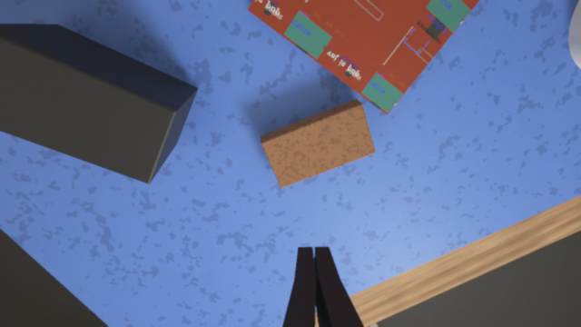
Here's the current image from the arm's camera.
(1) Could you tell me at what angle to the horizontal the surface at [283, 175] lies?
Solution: 0°
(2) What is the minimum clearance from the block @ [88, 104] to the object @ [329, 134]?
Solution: 0.058 meters
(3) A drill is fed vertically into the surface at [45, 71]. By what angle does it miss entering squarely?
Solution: 0°
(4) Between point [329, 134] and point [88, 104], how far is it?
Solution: 0.158 meters
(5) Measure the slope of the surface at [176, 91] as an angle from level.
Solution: 90°
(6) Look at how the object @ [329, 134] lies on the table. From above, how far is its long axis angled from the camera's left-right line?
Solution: 20°
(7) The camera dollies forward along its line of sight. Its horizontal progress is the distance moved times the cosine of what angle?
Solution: 66°
